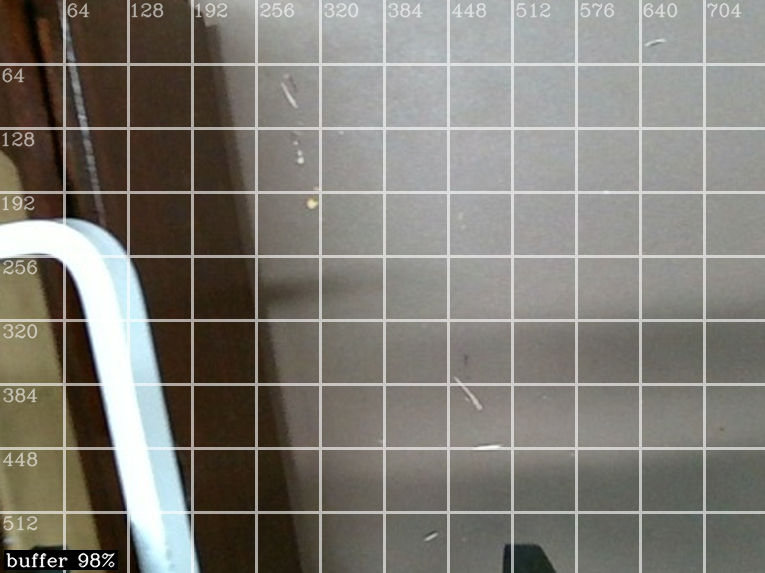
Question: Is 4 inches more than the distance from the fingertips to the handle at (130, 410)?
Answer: Yep.

